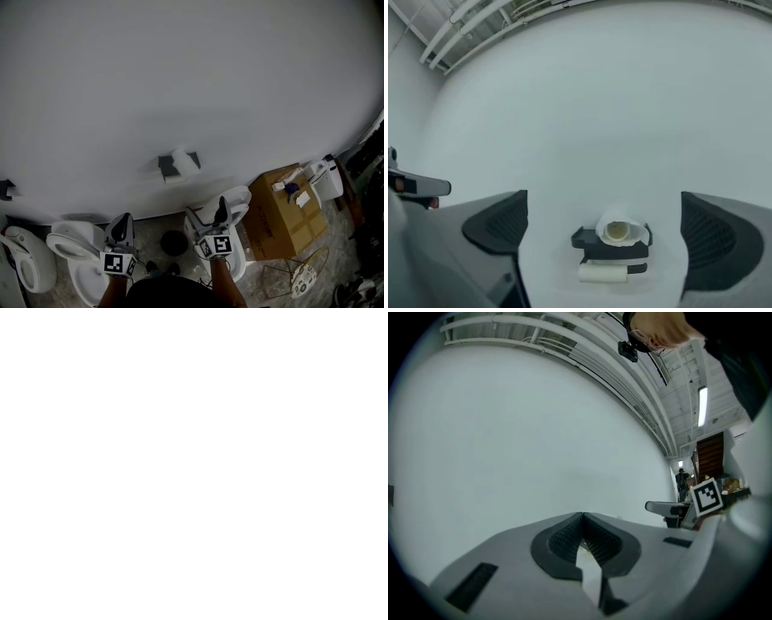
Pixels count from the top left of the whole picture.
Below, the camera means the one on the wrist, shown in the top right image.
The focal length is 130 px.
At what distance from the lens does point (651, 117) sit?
1.254ft

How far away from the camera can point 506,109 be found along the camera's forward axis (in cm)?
62.3

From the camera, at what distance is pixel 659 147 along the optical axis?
1.170 ft

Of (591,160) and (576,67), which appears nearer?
(591,160)

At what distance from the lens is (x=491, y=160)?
572mm

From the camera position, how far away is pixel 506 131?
0.58m

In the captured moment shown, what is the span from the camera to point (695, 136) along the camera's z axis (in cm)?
32.1

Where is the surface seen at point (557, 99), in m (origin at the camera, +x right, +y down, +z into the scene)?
(-0.101, -0.229, 0.526)

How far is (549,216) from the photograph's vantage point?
1.383 feet

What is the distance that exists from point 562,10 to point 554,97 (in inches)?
43.26

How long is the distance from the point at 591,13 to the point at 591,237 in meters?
1.28

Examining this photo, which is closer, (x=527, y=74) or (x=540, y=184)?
(x=540, y=184)

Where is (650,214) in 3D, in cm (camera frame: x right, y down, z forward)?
(18.7, 17.5, 32.4)

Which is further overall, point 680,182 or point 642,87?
point 642,87

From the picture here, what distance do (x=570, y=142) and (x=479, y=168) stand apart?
49.3 centimetres

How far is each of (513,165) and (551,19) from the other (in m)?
1.24

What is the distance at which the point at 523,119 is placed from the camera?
56.2 cm
